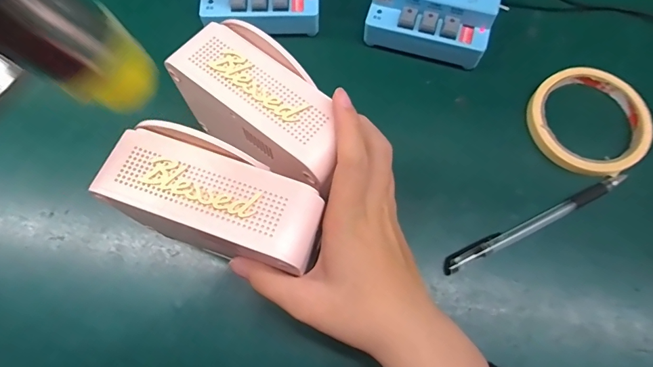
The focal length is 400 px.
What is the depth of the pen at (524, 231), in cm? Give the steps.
Edges: (443, 268), (627, 175)
Actual size across the view ≈ 15.4 cm
Size in pixels = √((627 − 443)² + (268 − 175)²) = 206 px
Depth = focal length × actual size / size in pixels = 400 × 15.4 / 206 = 29.9 cm
